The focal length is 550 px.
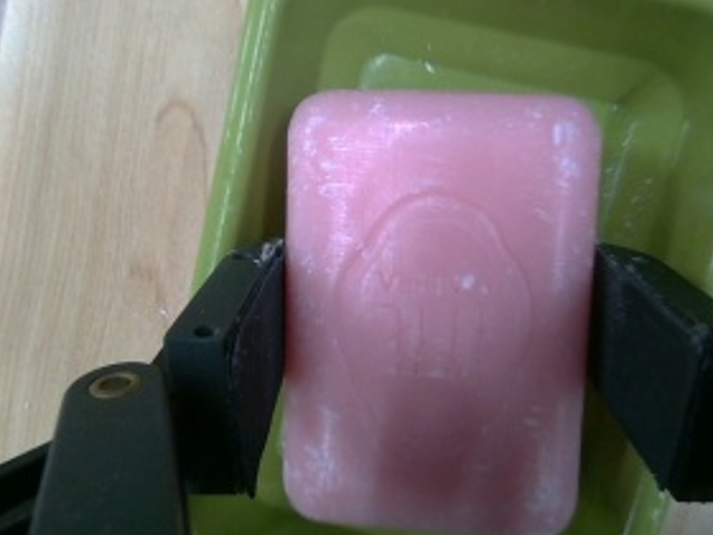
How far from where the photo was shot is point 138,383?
64 millimetres

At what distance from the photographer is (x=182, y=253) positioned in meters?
0.136

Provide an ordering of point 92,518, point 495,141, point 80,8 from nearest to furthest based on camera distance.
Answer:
point 92,518 → point 495,141 → point 80,8

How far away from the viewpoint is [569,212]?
0.241 ft

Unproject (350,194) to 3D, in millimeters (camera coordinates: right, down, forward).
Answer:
(-1, -10, 75)

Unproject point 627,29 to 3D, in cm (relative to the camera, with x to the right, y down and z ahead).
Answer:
(4.6, -4.0, 9.1)

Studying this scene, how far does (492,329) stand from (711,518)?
94 millimetres

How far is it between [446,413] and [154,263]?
0.298 feet

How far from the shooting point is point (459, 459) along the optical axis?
0.074 metres

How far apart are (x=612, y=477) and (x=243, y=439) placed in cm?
6.5

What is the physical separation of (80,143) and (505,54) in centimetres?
10.2

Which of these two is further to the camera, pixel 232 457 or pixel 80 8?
pixel 80 8

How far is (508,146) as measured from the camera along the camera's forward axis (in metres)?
0.074

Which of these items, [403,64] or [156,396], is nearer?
[156,396]

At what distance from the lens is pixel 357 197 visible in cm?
7.5

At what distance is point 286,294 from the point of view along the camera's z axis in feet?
0.270

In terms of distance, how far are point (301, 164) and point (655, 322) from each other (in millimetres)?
50

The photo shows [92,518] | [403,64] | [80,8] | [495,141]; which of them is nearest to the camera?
[92,518]

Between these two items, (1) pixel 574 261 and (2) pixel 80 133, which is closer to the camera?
(1) pixel 574 261

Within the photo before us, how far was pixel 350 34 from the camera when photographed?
10.8 cm

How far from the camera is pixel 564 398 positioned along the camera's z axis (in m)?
0.073

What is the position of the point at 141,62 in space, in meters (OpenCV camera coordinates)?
(-0.051, -0.049, 0.133)
